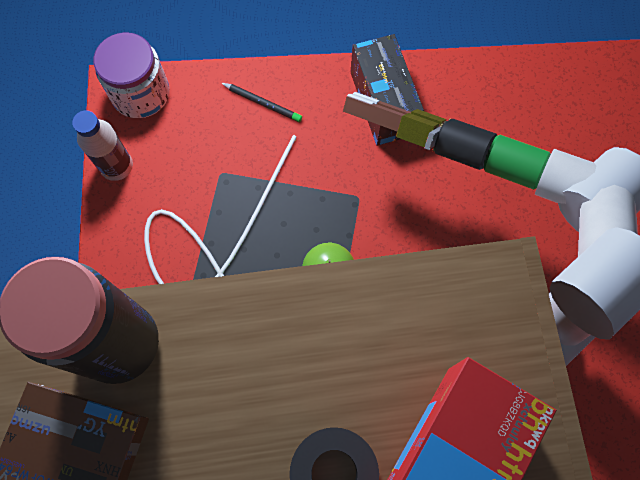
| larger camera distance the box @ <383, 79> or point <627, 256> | The box @ <383, 79>. |
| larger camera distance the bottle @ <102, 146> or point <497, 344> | The bottle @ <102, 146>. |
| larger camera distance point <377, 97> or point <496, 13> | Point <496, 13>. |
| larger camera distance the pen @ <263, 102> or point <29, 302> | The pen @ <263, 102>. |
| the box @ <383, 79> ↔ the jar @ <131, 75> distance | 13.2 inches. |
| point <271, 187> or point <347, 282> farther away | Point <271, 187>. |
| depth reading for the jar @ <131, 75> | 35.0 inches. |
